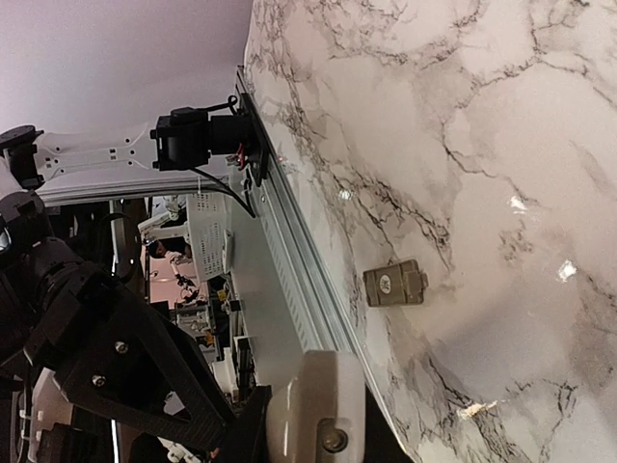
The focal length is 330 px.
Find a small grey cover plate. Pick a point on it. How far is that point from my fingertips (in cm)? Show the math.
Where the fingertips would meet: pixel (308, 395), depth ≈ 9.4 cm
Small grey cover plate: pixel (393, 285), depth ≈ 18.1 cm
Forward = object depth − fingertip depth = 18.1 − 9.4 = 8.7 cm
Right of the fingertips ≈ 5.0 cm
Down from the fingertips ≈ -1.9 cm
Straight-line distance = √(forward² + right² + down²) = √(8.7² + 5.0² + (-1.9)²) = 10.2 cm
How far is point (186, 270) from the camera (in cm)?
371.7
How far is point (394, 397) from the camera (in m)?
0.19
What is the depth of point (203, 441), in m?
0.12
